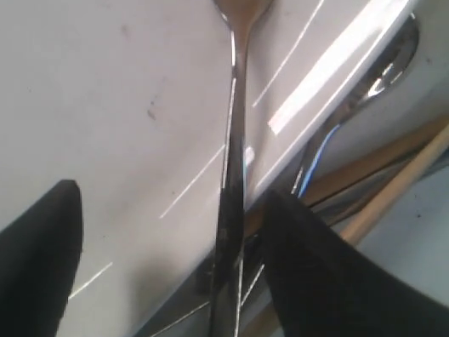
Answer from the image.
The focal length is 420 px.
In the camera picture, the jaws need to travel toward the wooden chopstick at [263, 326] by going down.
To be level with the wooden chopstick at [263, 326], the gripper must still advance 1.2 cm.
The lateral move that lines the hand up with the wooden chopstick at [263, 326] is 3.1 cm to the right.
